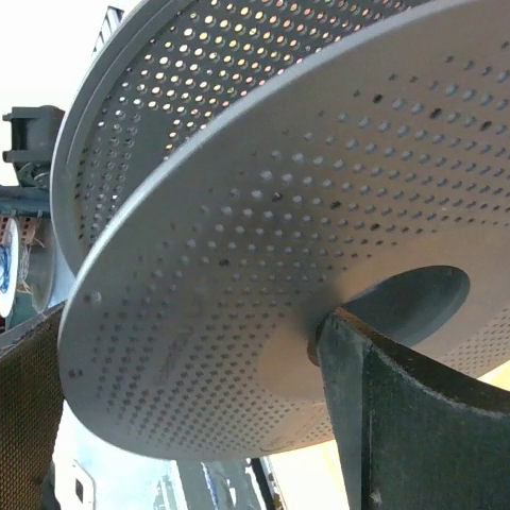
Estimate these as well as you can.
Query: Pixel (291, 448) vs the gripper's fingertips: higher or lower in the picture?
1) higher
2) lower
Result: 2
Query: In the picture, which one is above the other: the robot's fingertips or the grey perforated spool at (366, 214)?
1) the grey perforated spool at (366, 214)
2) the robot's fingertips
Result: 1
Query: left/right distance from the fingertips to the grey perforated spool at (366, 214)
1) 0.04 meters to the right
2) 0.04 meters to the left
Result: 1
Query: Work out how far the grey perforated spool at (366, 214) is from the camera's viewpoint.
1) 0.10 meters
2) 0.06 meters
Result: 1
